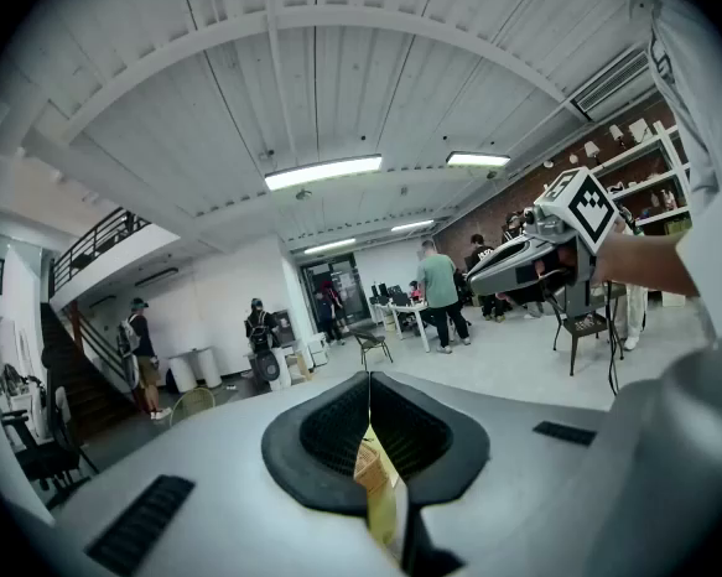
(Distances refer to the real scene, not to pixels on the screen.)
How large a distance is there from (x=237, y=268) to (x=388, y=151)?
11.021 ft

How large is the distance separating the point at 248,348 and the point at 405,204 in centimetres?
454.4

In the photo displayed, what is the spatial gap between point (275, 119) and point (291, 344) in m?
3.188

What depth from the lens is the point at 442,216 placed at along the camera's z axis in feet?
16.199

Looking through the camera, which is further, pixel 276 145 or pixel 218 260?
pixel 218 260

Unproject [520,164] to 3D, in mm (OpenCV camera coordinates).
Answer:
(3299, -2551, 2650)

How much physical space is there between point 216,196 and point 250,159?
0.787m

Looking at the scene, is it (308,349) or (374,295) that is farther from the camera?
(374,295)

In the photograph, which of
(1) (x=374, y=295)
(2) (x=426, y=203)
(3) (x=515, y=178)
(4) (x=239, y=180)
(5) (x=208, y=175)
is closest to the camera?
(5) (x=208, y=175)

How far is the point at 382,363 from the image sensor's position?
9.889ft

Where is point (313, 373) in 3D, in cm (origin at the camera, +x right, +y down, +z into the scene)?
(-89.9, 162.3, 337.0)

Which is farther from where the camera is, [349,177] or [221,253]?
[221,253]

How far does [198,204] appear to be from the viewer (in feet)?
6.251

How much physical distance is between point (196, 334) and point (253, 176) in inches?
127.86

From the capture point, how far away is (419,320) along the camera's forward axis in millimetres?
2781

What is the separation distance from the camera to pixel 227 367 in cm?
310.1

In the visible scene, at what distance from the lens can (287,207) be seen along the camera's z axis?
278.5cm

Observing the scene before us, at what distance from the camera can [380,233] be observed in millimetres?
4872

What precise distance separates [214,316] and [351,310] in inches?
132.18

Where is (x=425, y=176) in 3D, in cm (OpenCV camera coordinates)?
(107.0, -187.0, 271.7)

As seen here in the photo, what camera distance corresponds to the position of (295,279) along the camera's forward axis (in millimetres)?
4369

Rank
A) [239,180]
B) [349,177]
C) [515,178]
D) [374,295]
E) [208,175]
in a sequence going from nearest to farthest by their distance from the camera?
1. [208,175]
2. [239,180]
3. [349,177]
4. [515,178]
5. [374,295]

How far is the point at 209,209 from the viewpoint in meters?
2.111
